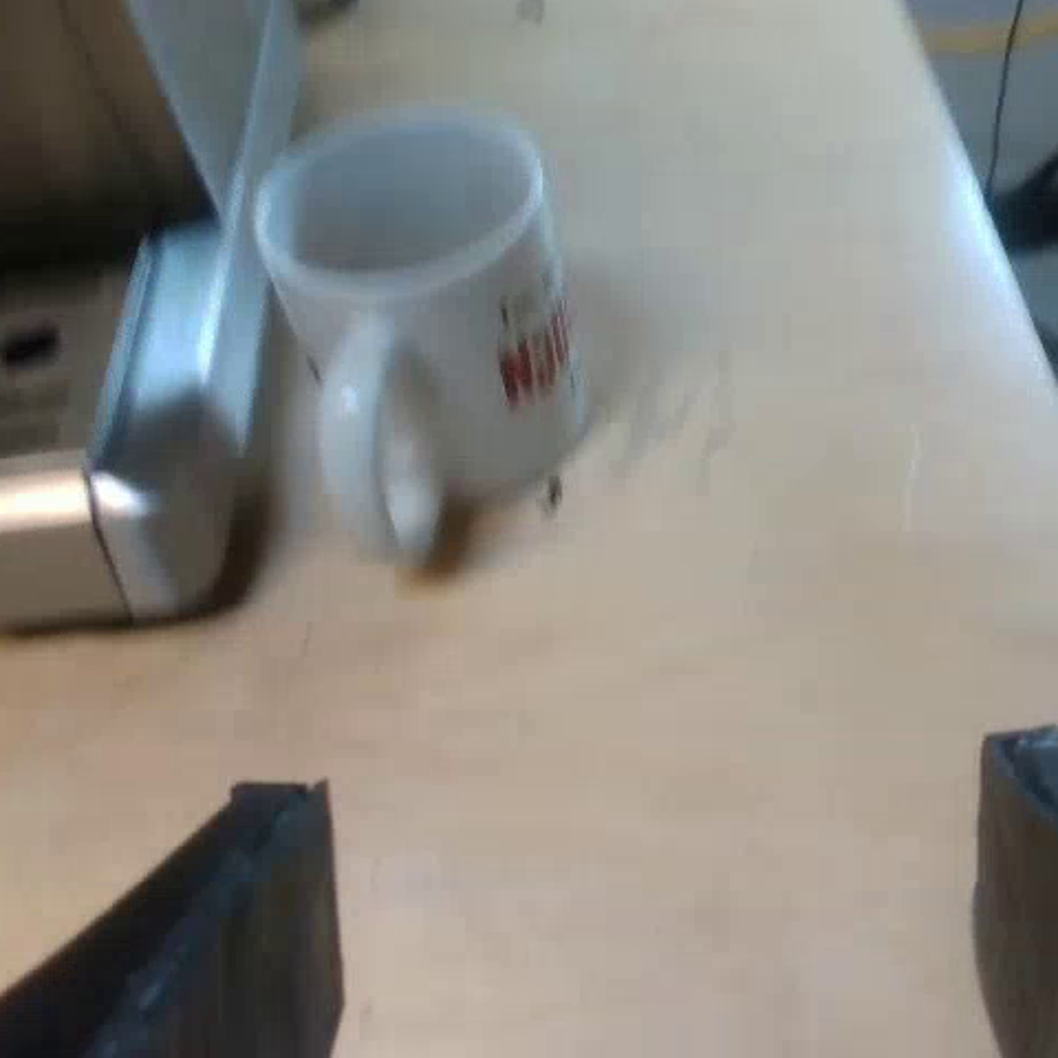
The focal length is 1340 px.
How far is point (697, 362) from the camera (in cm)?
46.3
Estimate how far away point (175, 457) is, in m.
0.388
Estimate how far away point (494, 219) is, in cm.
42.3
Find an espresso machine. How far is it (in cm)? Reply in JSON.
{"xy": [89, 142], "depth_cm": 42.3}
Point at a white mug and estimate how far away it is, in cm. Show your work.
Pixel: (402, 225)
Opposite edges: (376, 116), (481, 496)
Span in the image = √((481 - 376)² + (496 - 116)²) = 394 px
Real span ≈ 11.9 cm
Distance from the camera = focal length × real span / span in the image = 1340 × 11.9 / 394 = 40.5 cm
